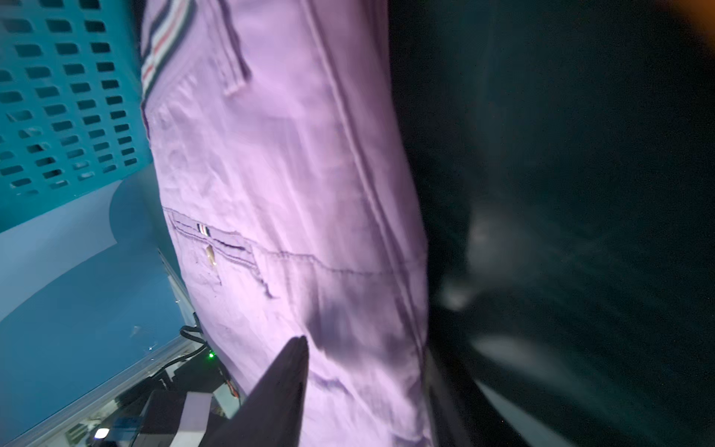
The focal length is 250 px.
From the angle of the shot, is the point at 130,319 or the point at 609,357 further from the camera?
the point at 130,319

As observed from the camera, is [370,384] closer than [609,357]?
No

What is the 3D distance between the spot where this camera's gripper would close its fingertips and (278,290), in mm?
48

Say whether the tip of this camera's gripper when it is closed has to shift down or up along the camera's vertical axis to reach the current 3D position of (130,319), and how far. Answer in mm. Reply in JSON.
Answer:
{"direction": "down", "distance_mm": 177}

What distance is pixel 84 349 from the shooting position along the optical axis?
55.0 centimetres

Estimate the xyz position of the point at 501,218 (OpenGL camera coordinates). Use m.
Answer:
(0.036, 0.000, -0.062)

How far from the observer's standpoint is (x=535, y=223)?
58mm

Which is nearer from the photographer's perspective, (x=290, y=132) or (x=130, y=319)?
(x=290, y=132)

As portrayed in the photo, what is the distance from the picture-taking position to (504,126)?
56mm

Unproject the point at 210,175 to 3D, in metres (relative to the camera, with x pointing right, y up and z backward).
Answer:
(-0.060, 0.017, -0.105)

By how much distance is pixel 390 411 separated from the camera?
0.09 m

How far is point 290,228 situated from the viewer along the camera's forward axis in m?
0.08

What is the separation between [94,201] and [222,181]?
0.58 metres

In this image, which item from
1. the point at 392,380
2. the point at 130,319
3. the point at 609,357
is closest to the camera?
the point at 609,357

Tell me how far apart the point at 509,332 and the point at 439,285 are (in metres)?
0.02

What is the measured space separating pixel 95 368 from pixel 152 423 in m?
0.63

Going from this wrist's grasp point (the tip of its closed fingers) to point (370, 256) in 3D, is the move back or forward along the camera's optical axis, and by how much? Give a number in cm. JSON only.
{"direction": "back", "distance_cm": 2.5}

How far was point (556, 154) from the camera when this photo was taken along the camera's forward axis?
0.170 feet

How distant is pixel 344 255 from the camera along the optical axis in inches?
2.89

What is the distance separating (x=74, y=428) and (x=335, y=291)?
0.85m

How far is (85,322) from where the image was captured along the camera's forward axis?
0.53 m

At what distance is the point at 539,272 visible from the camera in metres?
0.06

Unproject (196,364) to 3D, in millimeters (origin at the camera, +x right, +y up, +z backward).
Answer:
(-261, -223, -410)

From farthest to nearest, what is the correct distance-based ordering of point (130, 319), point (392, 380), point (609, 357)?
point (130, 319) > point (392, 380) > point (609, 357)

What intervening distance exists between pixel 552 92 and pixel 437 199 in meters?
0.03

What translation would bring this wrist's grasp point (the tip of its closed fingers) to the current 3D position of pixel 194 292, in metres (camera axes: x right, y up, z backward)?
(-0.175, -0.022, -0.169)
